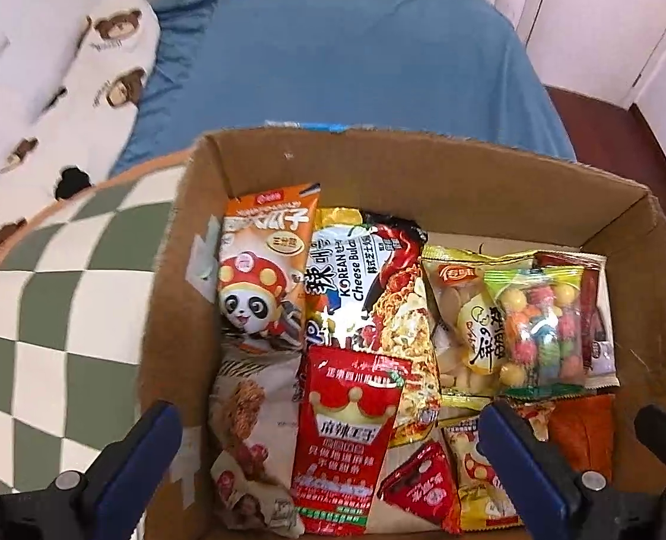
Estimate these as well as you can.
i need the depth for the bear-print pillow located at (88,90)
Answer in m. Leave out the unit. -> 0.818
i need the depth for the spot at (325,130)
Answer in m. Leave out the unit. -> 0.197
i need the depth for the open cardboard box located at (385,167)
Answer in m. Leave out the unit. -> 0.224
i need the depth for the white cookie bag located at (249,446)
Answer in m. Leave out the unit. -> 0.177
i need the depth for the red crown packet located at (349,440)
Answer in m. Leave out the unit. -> 0.201
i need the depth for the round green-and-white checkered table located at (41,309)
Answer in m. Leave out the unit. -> 0.254
